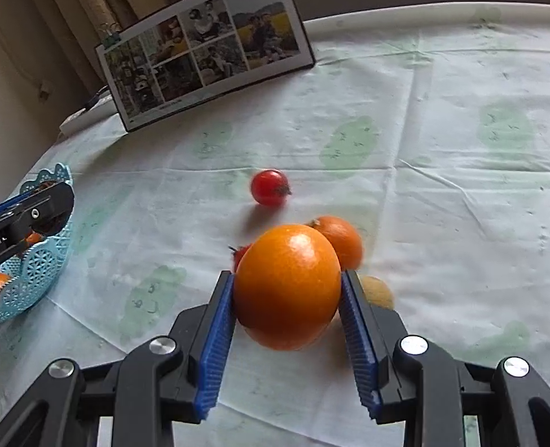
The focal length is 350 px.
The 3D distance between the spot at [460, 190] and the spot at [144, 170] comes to 31.7 cm.
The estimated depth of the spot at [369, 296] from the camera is 15.0 cm.
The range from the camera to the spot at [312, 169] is 26.1 cm.
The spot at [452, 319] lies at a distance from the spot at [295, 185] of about 14.9 cm.
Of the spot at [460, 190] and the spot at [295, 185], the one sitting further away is the spot at [295, 185].
